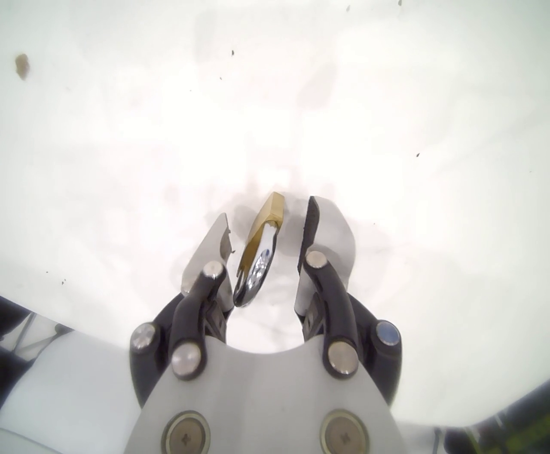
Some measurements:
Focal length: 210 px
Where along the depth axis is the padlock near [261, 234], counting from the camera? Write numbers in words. Ten centimetres
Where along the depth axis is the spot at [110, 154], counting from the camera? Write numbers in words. Thirteen centimetres
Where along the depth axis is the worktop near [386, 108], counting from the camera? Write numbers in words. Eleven centimetres
